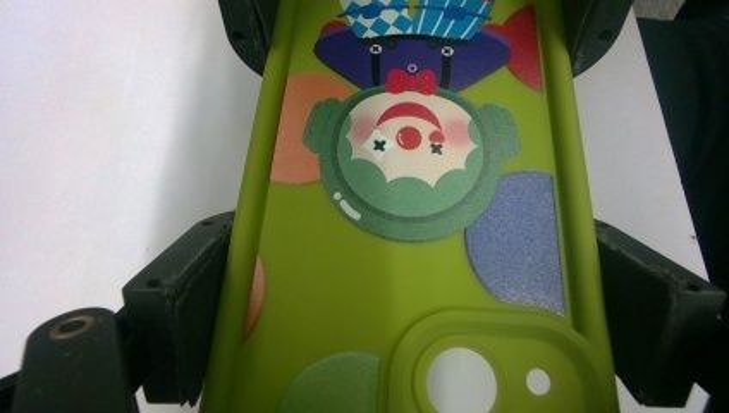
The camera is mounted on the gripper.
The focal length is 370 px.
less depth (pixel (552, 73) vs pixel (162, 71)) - Pixel (552, 73)
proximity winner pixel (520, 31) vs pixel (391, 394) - Pixel (391, 394)
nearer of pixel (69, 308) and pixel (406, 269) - Pixel (406, 269)
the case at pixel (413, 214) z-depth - 0.073 m
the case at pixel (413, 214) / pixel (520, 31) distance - 0.051 m
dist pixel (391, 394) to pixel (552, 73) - 0.073 m
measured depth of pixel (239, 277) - 0.070 m
